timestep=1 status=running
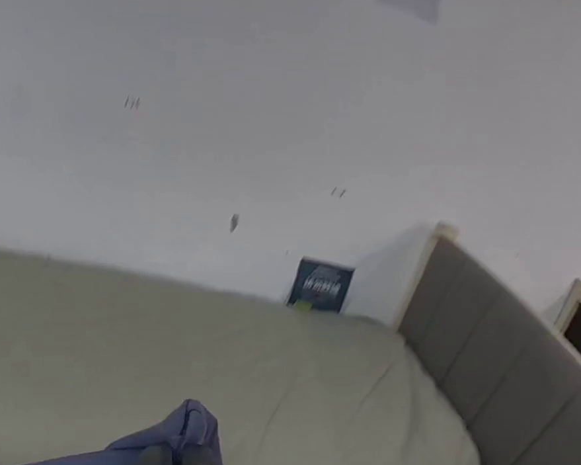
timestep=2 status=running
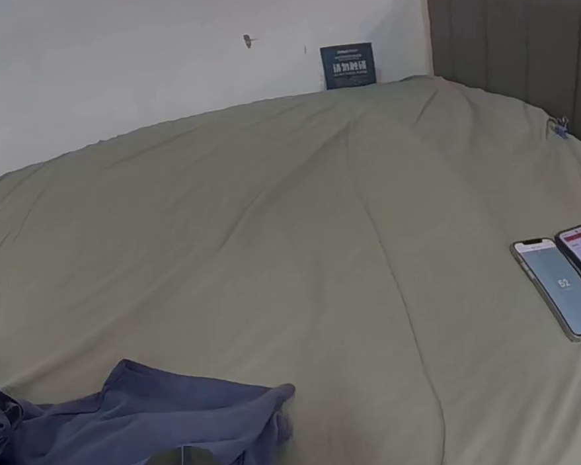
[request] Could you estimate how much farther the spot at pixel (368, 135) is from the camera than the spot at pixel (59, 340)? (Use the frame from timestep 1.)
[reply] The range offset of the spot at pixel (368, 135) beyond the spot at pixel (59, 340) is 17.4 in.
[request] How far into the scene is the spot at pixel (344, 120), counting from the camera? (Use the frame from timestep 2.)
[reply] As far as I can tell, the spot at pixel (344, 120) is 31.5 in from the camera.
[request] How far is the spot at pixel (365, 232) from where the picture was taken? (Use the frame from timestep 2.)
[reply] The spot at pixel (365, 232) is at a depth of 18.3 in.
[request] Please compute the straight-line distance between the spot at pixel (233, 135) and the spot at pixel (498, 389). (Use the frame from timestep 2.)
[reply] Taking depth into account, the spot at pixel (233, 135) and the spot at pixel (498, 389) are 28.1 in apart.
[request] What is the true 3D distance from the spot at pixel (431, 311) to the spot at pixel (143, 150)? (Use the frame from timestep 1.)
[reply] The spot at pixel (431, 311) and the spot at pixel (143, 150) sit about 35.6 in from each other.
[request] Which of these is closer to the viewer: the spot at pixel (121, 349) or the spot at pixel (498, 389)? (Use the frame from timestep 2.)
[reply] Comparing the spot at pixel (121, 349) with the spot at pixel (498, 389), the nearer to the camera is the spot at pixel (498, 389).
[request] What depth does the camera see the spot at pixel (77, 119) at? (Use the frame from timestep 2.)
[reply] The z-distance from the camera to the spot at pixel (77, 119) is 43.4 in.
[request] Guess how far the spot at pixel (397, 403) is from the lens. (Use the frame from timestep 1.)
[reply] The spot at pixel (397, 403) sits 29.6 in from the camera.
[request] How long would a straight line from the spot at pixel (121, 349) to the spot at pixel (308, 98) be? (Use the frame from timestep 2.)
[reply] The estimated distance from the spot at pixel (308, 98) to the spot at pixel (121, 349) is 34.8 in.
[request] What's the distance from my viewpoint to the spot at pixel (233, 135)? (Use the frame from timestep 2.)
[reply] In camera coordinates, the spot at pixel (233, 135) has a depth of 32.5 in.
